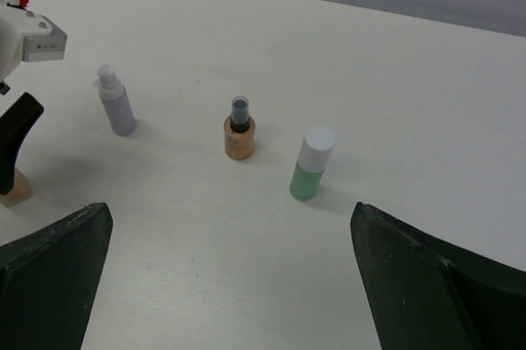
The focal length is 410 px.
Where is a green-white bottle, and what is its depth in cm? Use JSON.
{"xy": [317, 148], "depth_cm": 37.9}
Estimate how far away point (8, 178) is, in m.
0.388
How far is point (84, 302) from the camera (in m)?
0.125
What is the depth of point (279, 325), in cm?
40.8
